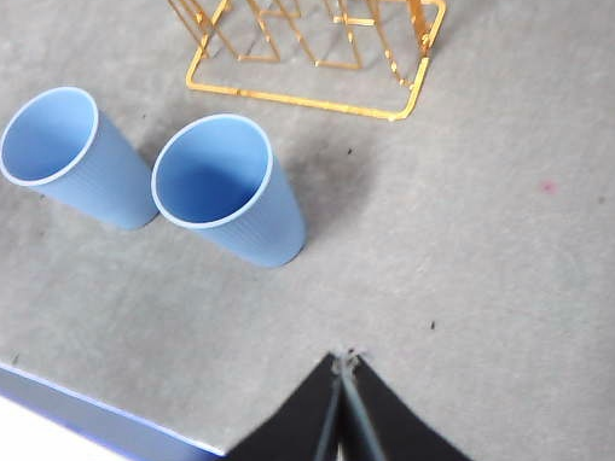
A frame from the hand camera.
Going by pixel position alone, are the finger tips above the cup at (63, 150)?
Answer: No.
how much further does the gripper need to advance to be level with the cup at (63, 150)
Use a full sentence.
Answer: Depth-wise, along the approach, the cup at (63, 150) lies in front of the fingers by 0.347 metres.
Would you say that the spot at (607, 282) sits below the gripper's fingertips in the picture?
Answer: No.
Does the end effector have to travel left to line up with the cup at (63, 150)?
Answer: Yes.
